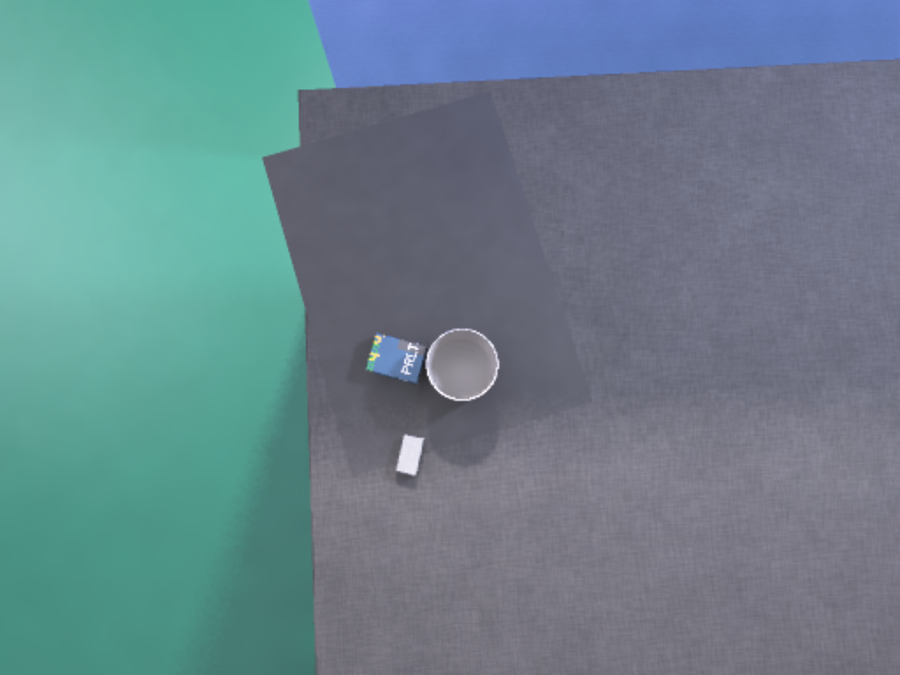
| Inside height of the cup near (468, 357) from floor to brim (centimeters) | 5.1 cm |
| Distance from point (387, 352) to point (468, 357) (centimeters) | 8.3 cm |
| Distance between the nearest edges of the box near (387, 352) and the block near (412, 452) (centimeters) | 5.2 cm |
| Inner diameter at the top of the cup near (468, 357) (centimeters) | 6.7 cm |
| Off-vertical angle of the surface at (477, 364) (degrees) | 90 degrees |
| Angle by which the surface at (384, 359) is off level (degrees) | 0 degrees |
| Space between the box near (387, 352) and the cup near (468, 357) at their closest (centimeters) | 0.6 cm |
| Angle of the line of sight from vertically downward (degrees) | 8 degrees |
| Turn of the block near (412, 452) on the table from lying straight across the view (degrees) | 78 degrees |
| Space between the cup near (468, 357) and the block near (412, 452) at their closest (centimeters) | 4.8 cm |
